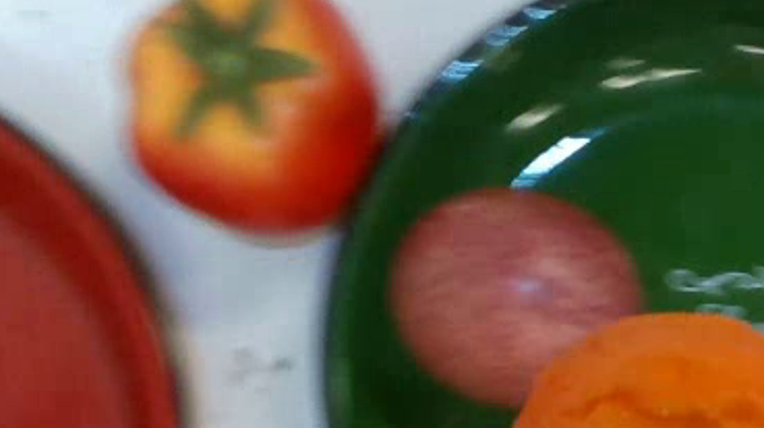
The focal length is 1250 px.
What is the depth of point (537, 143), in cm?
36.9
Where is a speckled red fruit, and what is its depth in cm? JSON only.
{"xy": [506, 273], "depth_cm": 31.5}
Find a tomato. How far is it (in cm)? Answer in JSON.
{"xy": [253, 87], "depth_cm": 32.8}
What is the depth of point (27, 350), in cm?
39.1
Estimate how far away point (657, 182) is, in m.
0.367
